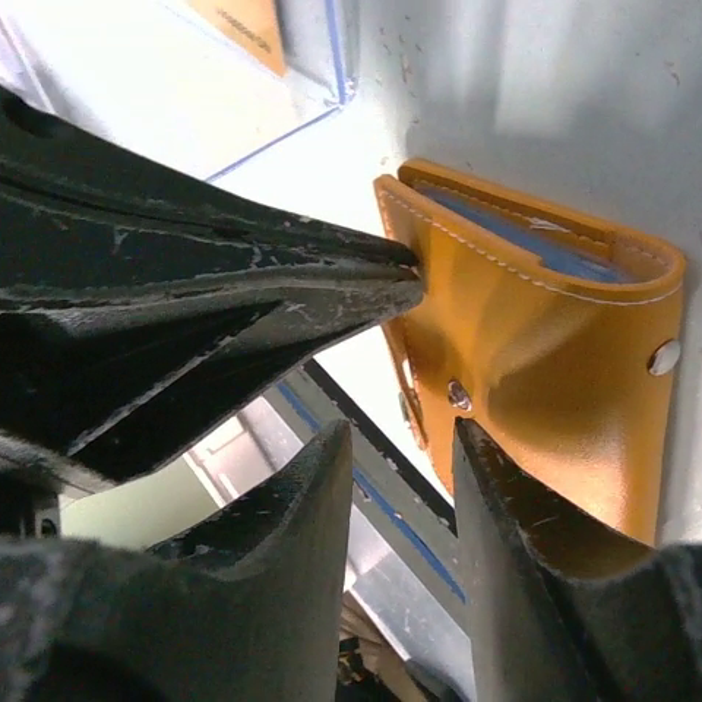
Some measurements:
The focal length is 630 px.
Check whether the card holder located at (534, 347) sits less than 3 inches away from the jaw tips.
Yes
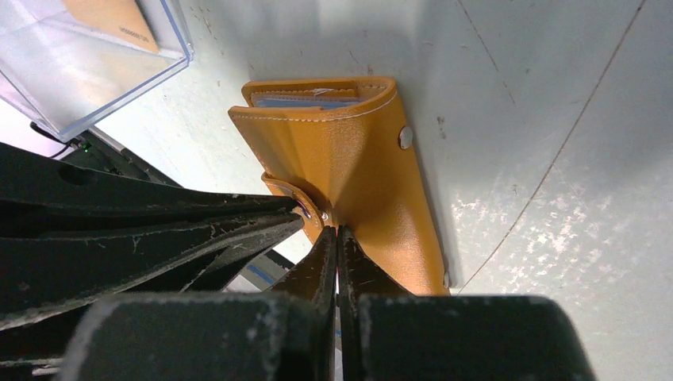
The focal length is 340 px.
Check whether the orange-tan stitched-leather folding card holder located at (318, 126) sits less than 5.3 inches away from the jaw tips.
Yes
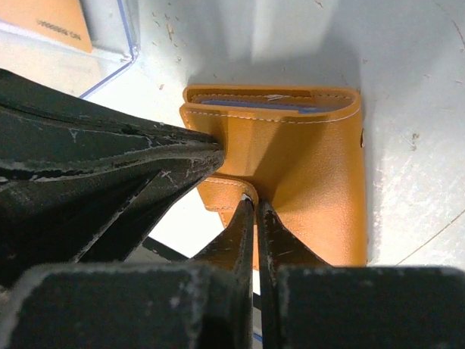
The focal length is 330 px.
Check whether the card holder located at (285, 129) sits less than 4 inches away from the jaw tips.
Yes
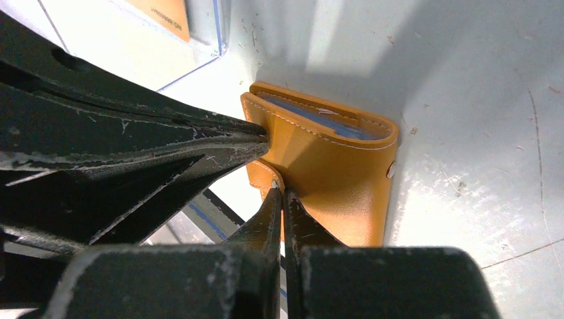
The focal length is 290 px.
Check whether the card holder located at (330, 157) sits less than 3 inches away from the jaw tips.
Yes
